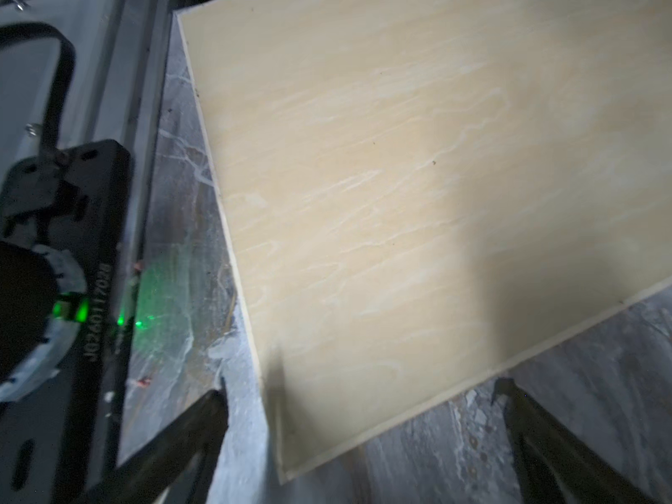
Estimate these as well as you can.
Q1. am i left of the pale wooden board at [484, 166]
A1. Yes.

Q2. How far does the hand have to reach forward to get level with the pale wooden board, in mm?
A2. 87 millimetres.

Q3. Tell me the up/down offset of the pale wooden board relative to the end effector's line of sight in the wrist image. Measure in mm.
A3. 57 millimetres up.

